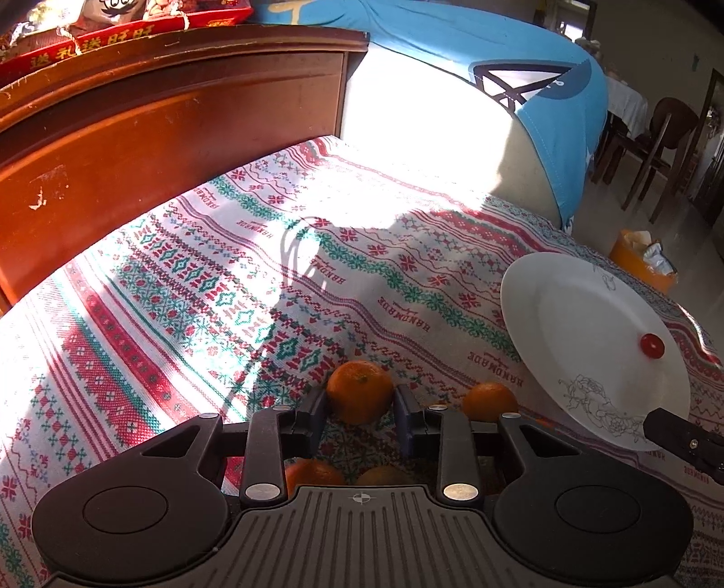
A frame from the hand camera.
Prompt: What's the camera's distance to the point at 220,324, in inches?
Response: Approximately 7.5 in.

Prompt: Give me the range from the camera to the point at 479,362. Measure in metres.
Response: Approximately 0.203 m.

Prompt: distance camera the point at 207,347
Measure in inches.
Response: Approximately 7.0 in.

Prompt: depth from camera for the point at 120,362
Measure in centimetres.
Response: Approximately 16.2 cm.

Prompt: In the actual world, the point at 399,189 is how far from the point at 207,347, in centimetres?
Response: Approximately 25.7 cm.

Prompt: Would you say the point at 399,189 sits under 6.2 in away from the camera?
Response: Nope.

